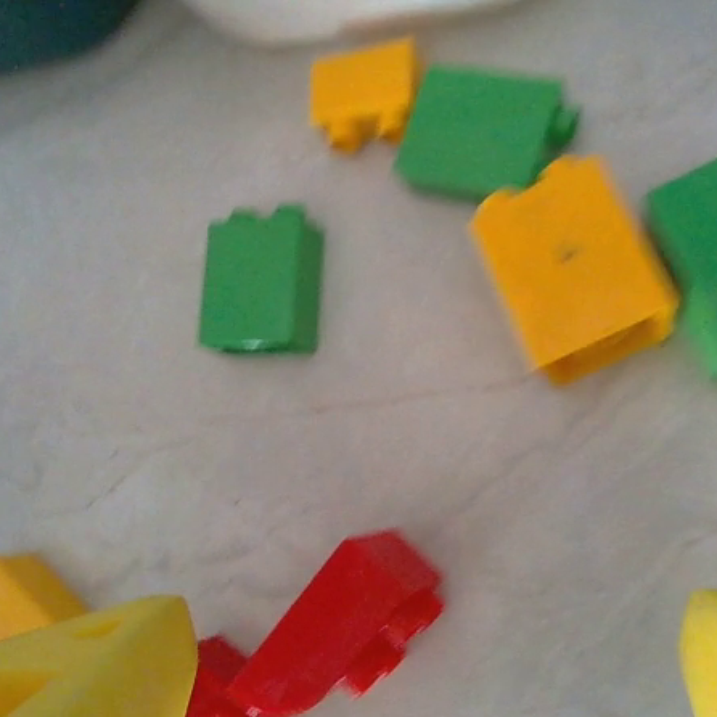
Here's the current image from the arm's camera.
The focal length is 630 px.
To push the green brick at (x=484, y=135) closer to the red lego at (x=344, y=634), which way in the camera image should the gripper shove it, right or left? left
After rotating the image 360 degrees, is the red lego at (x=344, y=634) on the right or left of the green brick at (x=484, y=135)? left
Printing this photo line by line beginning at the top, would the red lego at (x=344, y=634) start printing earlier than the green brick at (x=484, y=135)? no
